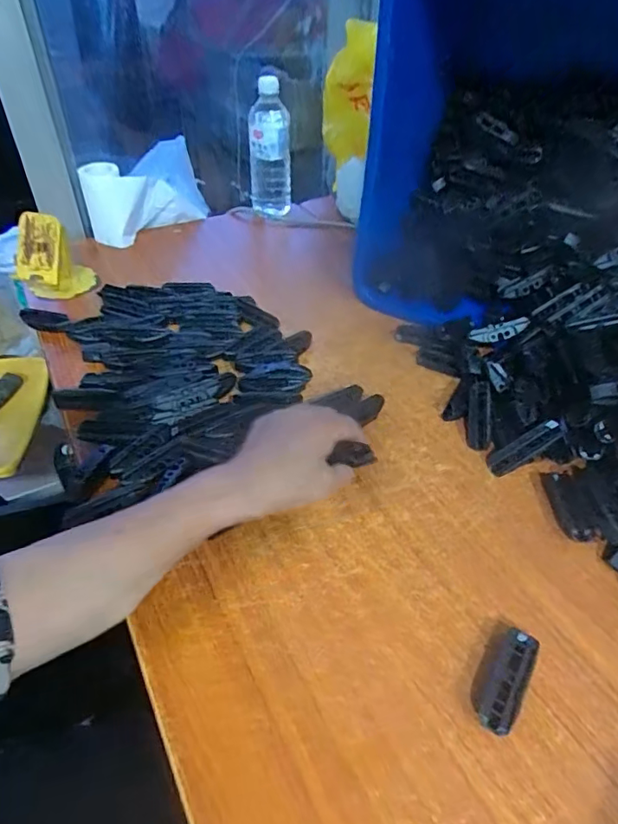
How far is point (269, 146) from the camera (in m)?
0.842
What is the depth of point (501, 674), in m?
0.327
